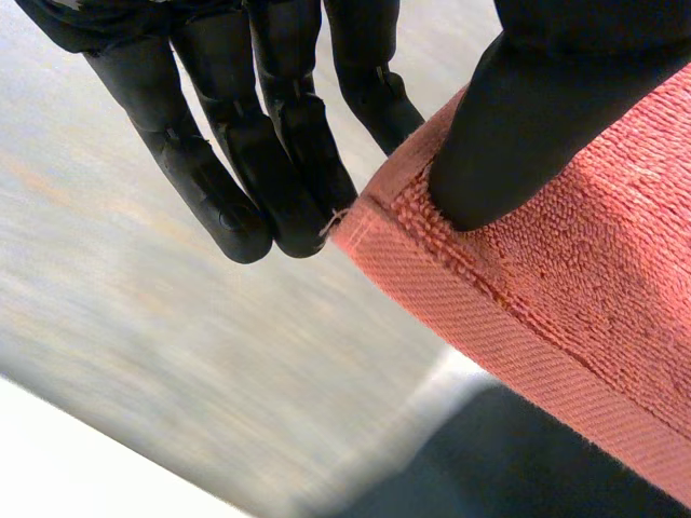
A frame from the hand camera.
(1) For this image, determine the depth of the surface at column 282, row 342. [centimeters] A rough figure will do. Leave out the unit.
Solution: 59
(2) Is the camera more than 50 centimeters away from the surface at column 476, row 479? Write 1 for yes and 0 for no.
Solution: 0
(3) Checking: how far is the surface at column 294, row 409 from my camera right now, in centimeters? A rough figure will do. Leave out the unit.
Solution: 61
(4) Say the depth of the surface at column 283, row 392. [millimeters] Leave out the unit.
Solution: 602
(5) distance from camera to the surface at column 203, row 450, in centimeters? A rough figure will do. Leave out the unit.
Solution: 59
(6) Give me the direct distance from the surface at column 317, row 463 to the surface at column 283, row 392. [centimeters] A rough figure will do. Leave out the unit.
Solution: 13
